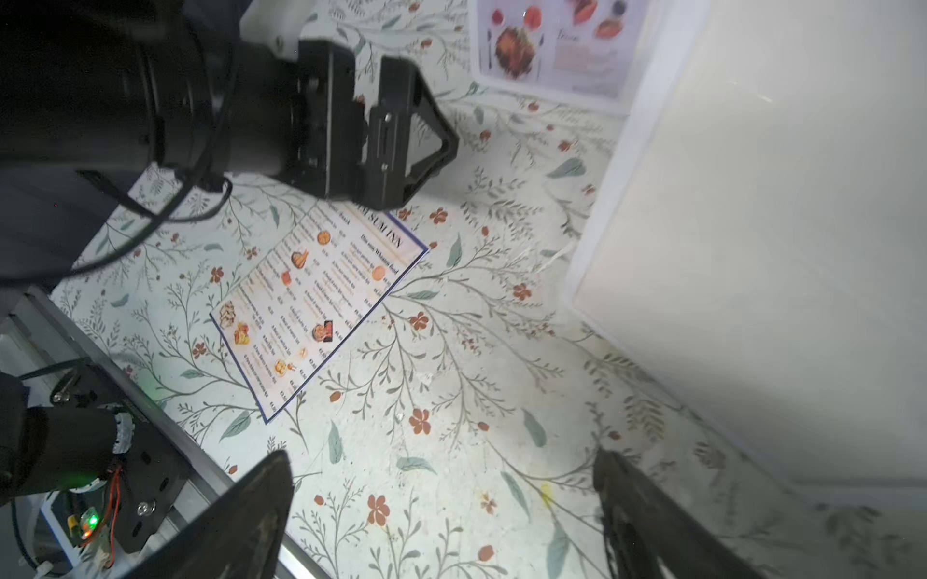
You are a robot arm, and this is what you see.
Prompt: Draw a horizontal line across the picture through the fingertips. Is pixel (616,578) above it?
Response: No.

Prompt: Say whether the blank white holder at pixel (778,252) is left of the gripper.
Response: No.

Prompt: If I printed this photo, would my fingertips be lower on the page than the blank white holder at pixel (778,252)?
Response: Yes.

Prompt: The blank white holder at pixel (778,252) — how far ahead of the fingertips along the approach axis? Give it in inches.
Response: 2.1 inches.

